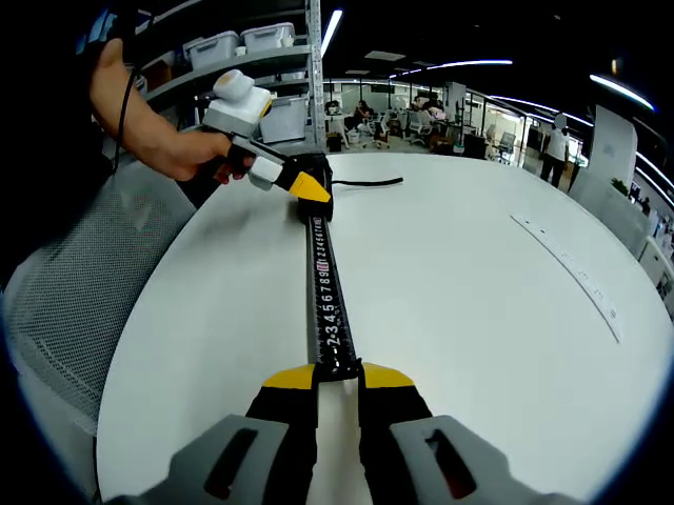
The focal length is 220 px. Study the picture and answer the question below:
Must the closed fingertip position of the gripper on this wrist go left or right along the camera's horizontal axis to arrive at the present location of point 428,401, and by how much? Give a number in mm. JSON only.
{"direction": "right", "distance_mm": 52}

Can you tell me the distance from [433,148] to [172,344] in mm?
4949

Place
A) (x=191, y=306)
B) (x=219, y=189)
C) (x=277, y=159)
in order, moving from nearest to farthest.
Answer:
(x=191, y=306) < (x=277, y=159) < (x=219, y=189)

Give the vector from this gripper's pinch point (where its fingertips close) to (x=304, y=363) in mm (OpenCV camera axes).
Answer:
(-30, 11, 18)

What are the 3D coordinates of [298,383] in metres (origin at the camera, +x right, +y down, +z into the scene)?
(-0.018, 0.053, 0.083)

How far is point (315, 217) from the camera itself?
0.271m

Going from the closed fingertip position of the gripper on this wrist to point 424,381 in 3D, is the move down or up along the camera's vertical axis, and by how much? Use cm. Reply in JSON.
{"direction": "down", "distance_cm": 2.1}

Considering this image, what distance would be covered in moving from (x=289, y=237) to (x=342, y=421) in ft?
0.705

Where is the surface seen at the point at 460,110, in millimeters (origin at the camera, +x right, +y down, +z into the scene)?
(2801, -3505, 3805)

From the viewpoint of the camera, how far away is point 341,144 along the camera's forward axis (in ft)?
13.159

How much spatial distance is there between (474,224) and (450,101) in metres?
6.243

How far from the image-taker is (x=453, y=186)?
1.337 feet

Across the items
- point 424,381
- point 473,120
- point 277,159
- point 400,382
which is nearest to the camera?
point 400,382

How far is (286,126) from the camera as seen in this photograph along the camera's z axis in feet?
3.541

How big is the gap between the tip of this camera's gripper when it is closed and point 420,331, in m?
0.067

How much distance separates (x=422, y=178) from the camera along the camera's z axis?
443 millimetres

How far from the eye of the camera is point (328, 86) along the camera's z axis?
4.667 metres

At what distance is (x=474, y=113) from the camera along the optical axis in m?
4.128

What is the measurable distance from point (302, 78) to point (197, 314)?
2357mm

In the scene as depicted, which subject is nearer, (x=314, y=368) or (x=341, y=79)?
(x=314, y=368)

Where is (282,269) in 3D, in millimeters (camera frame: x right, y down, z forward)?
(-60, 10, 223)

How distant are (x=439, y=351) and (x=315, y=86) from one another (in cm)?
111.8

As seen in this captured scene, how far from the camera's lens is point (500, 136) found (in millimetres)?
3855

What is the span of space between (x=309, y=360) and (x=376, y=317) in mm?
63

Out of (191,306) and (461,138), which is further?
(461,138)

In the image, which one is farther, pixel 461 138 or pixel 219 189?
pixel 461 138

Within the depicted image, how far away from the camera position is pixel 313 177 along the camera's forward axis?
0.898 ft
